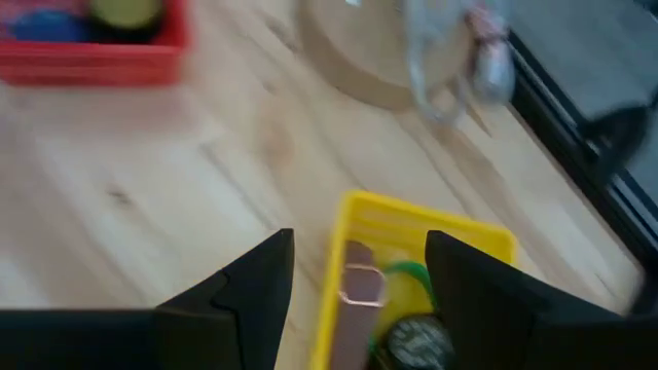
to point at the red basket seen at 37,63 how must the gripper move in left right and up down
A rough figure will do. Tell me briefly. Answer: 0.16 meters left and 0.06 meters up.
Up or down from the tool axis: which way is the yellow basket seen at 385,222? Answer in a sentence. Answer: To aim directly at the yellow basket seen at 385,222, the end effector must shift, in its own frame, down.
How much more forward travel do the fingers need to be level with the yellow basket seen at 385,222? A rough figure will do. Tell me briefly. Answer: 0.08 meters forward.
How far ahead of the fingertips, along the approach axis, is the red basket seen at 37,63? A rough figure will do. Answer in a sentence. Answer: That'd be 0.08 meters.
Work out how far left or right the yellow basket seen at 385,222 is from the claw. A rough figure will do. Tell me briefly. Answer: For the yellow basket seen at 385,222: 0.02 meters right.
